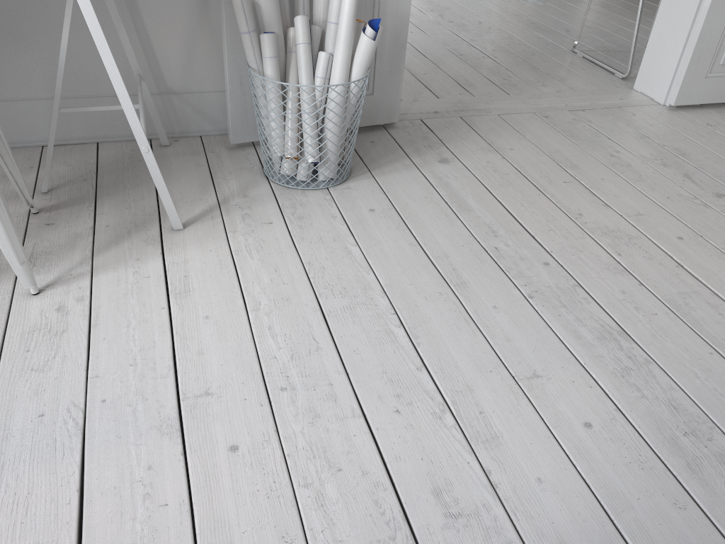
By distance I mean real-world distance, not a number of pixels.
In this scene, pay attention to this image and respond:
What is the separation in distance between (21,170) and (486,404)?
1604mm

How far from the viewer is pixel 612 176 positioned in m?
2.22

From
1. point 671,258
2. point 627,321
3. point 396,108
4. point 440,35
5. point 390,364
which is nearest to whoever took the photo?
point 390,364

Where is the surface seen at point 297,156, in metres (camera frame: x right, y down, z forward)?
(-0.20, -0.35, 1.94)

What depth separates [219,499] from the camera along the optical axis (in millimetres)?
1076

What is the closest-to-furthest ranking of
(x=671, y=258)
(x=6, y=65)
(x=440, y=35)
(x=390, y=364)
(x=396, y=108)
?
(x=390, y=364) → (x=671, y=258) → (x=6, y=65) → (x=396, y=108) → (x=440, y=35)

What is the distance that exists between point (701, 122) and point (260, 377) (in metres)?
2.35

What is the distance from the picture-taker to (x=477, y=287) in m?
1.62

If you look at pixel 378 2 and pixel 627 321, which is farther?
pixel 378 2

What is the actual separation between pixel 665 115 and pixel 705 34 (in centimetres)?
35

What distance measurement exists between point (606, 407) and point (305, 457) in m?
0.64

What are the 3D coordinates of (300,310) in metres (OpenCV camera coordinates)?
(-0.15, 0.10, 1.50)

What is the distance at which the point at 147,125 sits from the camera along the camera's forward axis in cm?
220

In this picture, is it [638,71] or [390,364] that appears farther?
[638,71]

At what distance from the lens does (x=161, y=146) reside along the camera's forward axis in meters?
2.18

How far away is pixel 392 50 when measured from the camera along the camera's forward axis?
225 cm

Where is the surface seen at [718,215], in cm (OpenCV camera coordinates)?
(115, -18, 203)

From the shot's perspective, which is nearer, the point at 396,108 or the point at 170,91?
the point at 170,91

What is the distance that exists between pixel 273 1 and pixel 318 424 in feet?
4.10

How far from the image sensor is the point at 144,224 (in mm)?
1763

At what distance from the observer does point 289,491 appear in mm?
1095

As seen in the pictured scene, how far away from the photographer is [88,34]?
6.50 ft

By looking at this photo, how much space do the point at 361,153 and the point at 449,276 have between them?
2.50 feet
